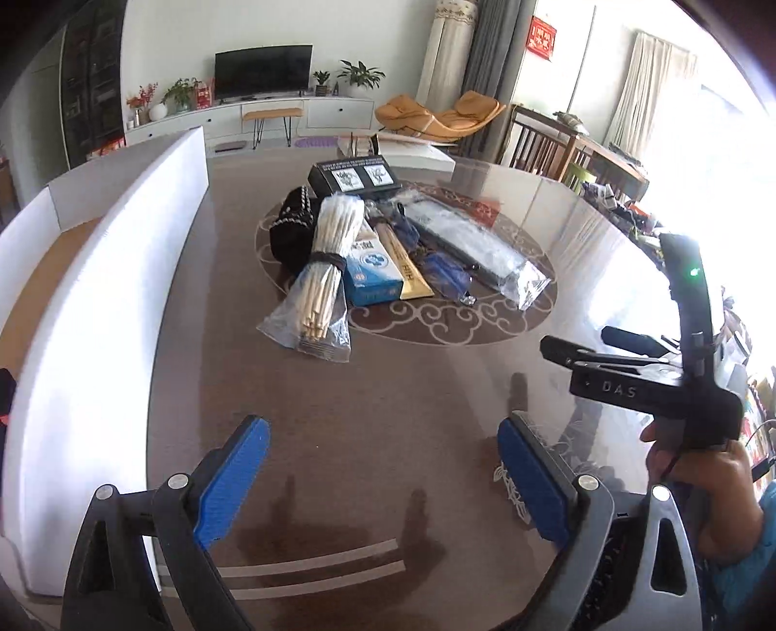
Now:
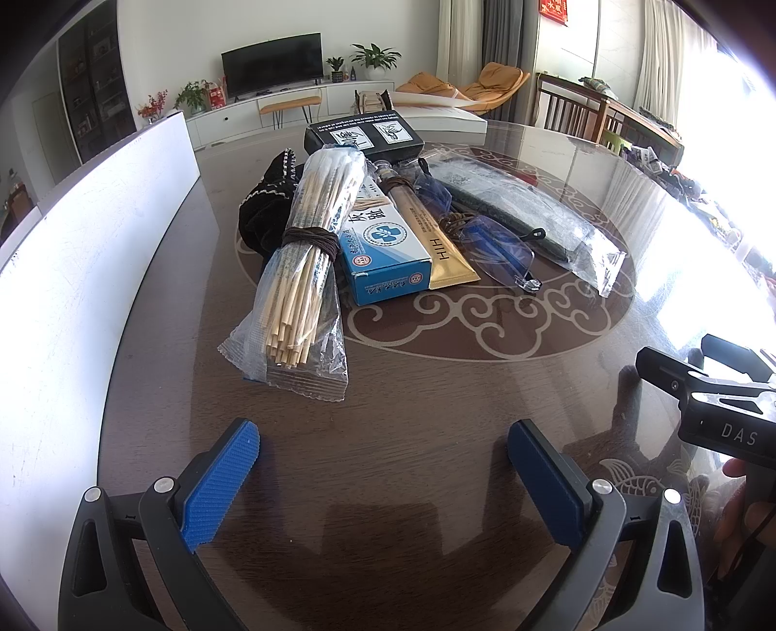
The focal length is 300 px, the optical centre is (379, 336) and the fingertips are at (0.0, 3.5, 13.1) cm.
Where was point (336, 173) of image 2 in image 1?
[346, 216]
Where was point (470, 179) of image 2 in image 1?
[434, 219]
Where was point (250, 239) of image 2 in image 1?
[276, 252]
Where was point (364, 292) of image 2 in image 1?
[360, 298]
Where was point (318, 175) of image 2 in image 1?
[334, 216]
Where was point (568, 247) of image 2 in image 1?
[501, 275]
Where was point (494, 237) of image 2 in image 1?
[446, 266]
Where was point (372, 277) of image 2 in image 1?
[366, 288]
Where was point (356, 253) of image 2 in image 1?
[356, 271]
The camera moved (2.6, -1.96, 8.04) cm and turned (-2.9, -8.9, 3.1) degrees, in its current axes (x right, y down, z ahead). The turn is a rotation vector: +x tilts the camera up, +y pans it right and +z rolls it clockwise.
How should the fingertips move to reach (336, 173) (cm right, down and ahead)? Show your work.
Match in image 1: (346, 216)
Lens distortion: large, but it mostly cancels out here
Without the rotation = (346, 216) rotated by (2.9, 8.9, -3.1) degrees = (386, 200)
Parallax in x = 386 - 336 = 50 px
Pixels from centre = 386 - 379 = 7 px
Depth = (focal length × move right - pixels from centre × move ahead) / parallax = (300 × 2.6 - 7 × 8.04) / 50 = (780 - 56.28) / 50 = 723.72 / 50 = 14.5 cm
Right of the camera ≈ -2.4 cm
Down from the camera ≈ -8.9 cm
From the fingertips = (right, down, depth) - fingertips = (-2.4, -8.9, 14.5) - (0.0, 3.5, 13.1) = (-2.4, -12.4, 1.4) cm
Between the fingers? no
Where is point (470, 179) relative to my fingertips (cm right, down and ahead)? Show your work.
Match in image 1: (434, 219)
Lens distortion: too large to triangulate
Depth by eye ≈ 23.3 cm
Right of the camera ≈ 8.1 cm
Down from the camera ≈ -14.0 cm
From the fingertips = (right, down, depth) - fingertips = (8.1, -14.0, 23.3) - (0.0, 3.5, 13.1) = (8.1, -17.5, 10.2) cm
Between the fingers? no
